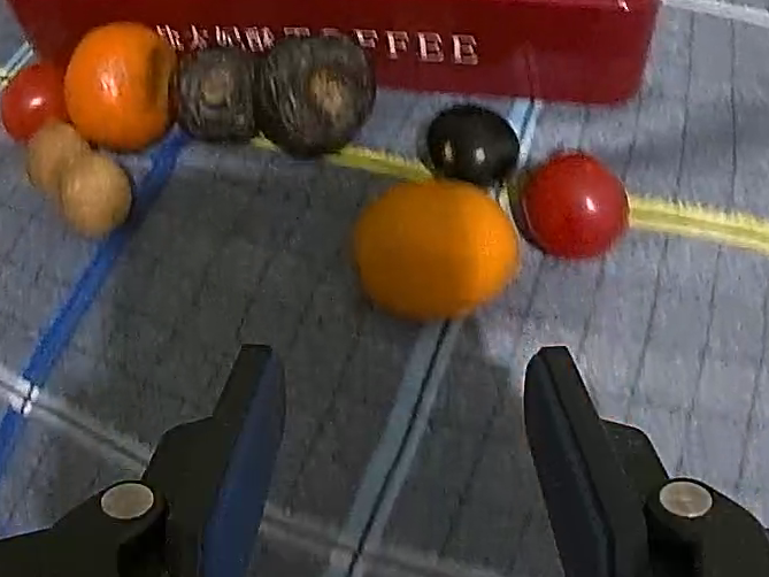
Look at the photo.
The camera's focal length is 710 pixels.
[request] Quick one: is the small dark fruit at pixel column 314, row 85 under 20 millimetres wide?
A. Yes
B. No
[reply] B.
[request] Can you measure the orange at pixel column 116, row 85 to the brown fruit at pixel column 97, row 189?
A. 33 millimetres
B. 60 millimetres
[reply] A.
